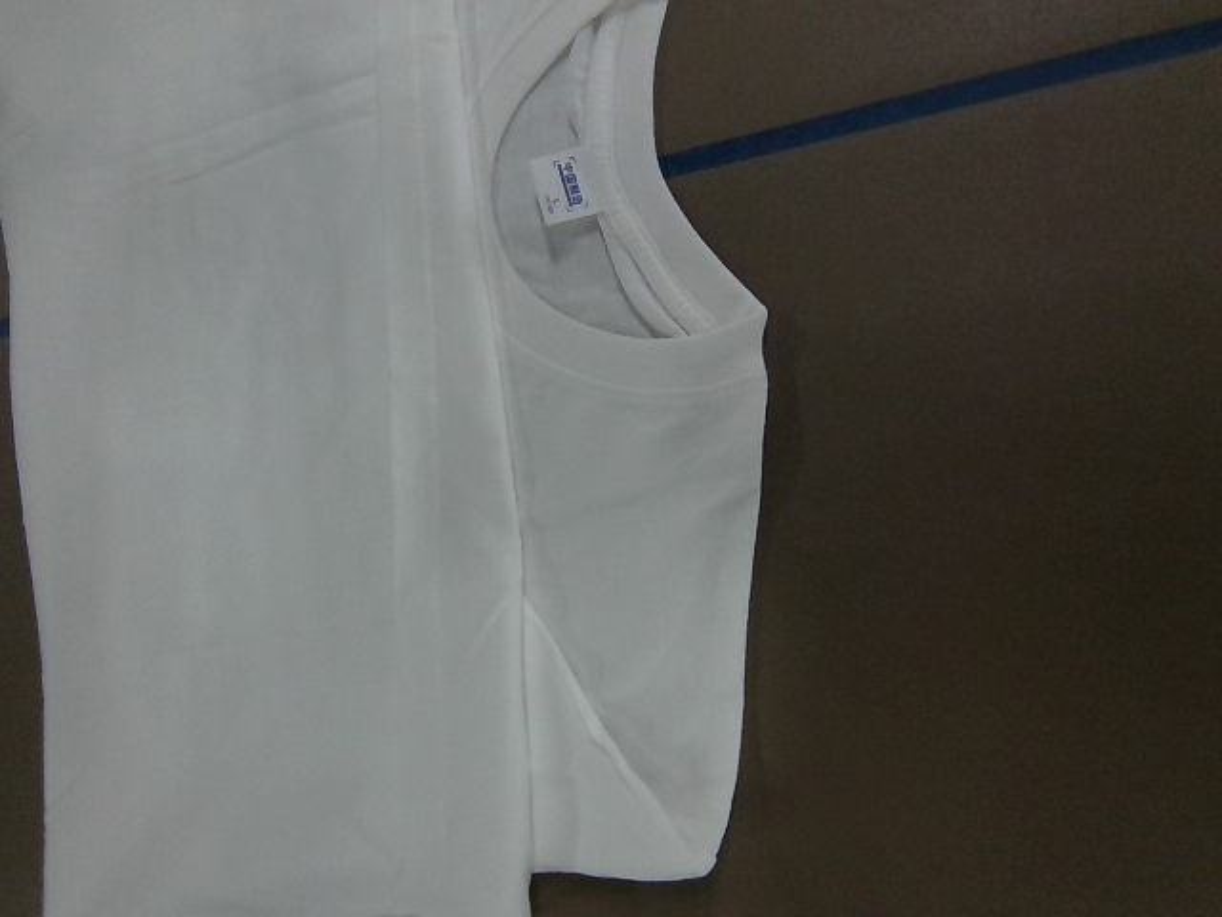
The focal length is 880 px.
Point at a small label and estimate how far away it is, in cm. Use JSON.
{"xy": [562, 182], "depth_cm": 36.4}
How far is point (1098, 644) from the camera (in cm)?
29.1
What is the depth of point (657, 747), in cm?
32.6
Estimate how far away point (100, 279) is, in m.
0.439
